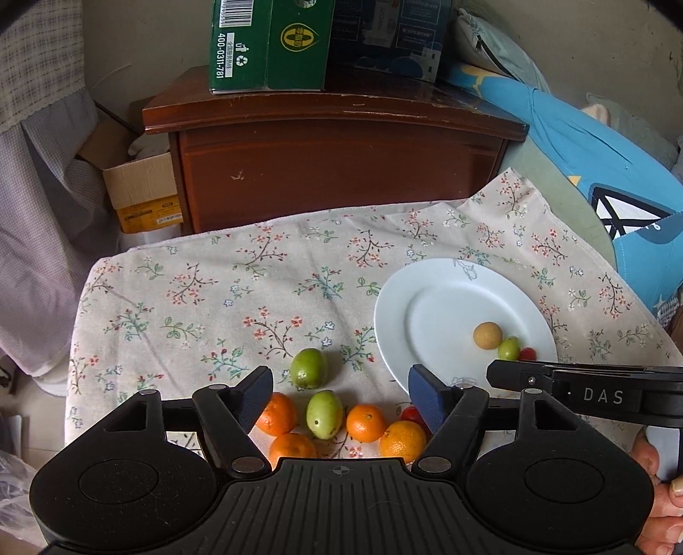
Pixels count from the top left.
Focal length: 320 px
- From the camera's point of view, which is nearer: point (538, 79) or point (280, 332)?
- Point (280, 332).
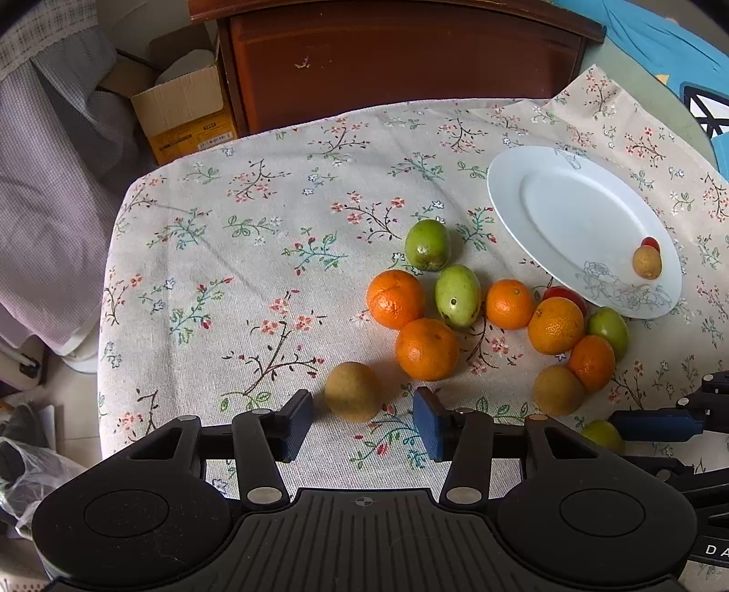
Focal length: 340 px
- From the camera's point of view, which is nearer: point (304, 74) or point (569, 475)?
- Point (569, 475).
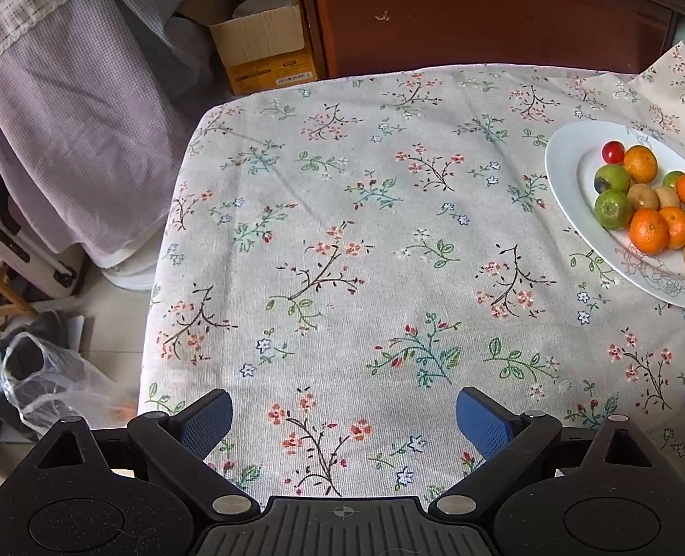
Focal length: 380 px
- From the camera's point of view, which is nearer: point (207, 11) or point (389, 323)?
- Point (389, 323).
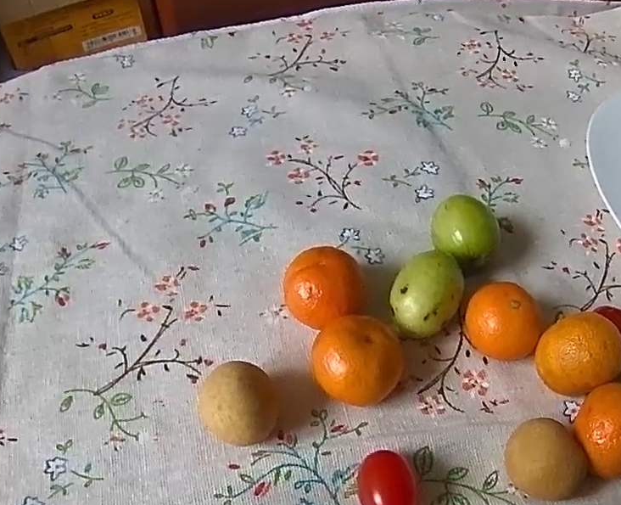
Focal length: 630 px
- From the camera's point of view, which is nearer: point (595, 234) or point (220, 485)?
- Point (220, 485).
